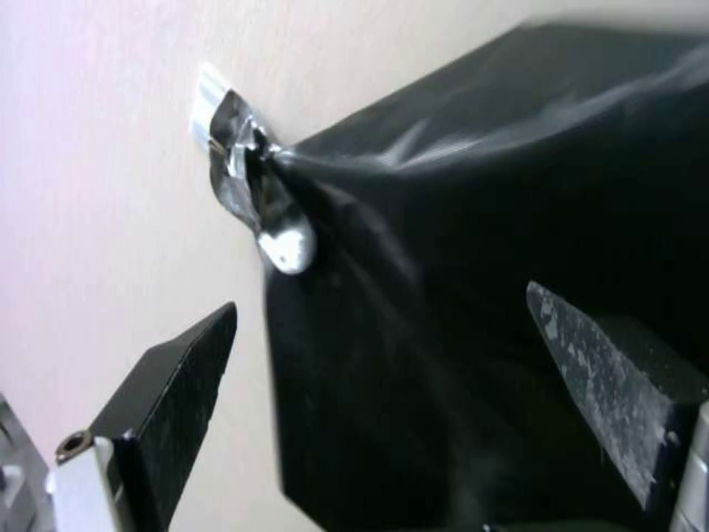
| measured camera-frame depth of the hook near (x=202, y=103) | 12 inches |
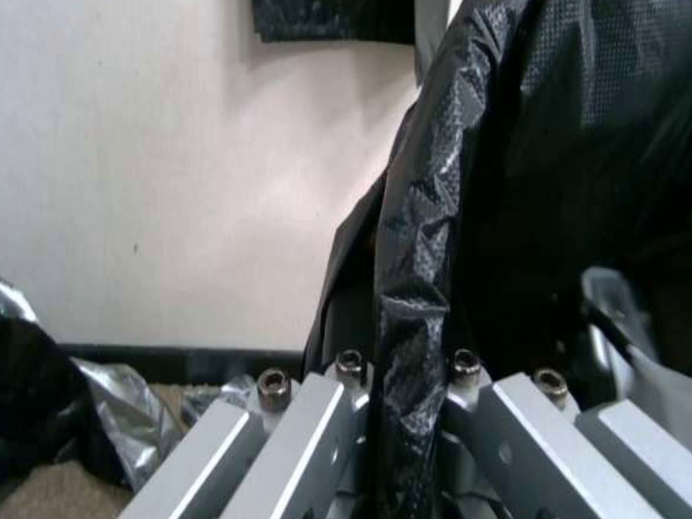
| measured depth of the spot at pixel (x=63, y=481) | 17 inches |
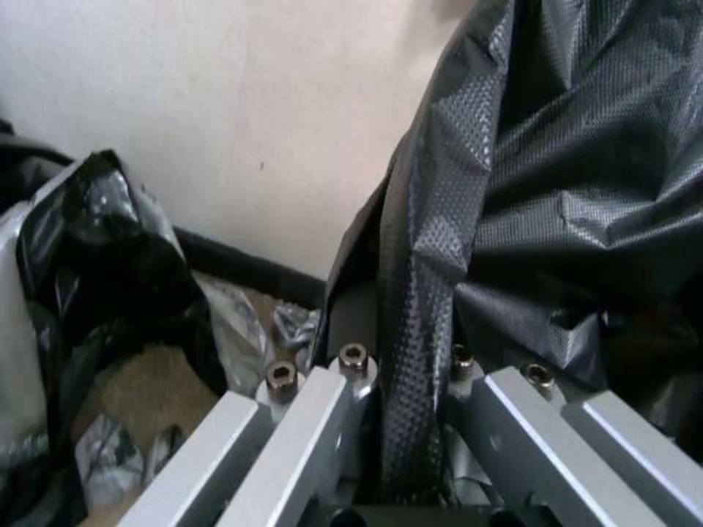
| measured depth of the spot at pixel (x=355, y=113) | 14 inches |
